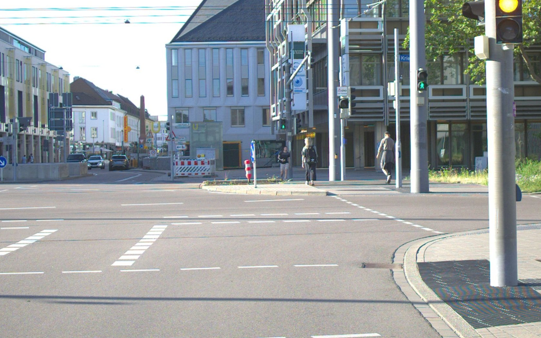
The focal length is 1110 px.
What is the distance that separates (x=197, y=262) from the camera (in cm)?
1402

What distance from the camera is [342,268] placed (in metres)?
13.4

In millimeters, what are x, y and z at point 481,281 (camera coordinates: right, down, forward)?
(2237, 1188, 11751)

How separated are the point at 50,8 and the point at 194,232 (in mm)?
16759

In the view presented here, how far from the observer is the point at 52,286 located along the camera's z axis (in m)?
11.7

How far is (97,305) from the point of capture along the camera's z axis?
34.0 feet

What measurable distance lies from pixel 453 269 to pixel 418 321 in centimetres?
391

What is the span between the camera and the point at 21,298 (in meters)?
10.9

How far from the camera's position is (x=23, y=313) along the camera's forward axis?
9.81 meters

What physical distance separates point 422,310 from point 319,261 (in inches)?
152

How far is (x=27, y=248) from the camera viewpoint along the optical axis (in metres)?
16.0

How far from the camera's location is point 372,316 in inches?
386

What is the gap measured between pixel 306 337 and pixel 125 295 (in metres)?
2.91

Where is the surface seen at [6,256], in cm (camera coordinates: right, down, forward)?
(-356, 117, 1504)

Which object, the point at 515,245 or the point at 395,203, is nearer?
the point at 515,245

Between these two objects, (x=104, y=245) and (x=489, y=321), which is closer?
(x=489, y=321)

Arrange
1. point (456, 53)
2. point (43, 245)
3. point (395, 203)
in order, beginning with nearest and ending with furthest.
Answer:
point (43, 245) < point (395, 203) < point (456, 53)

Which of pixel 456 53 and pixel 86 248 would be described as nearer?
pixel 86 248

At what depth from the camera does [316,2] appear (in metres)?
66.8

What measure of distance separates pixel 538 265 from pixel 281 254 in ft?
11.2

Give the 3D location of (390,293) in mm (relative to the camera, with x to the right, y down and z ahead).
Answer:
(1219, 1257, 11242)

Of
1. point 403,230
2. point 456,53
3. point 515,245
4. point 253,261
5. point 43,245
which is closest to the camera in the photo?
point 253,261

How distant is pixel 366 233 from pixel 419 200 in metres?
8.47
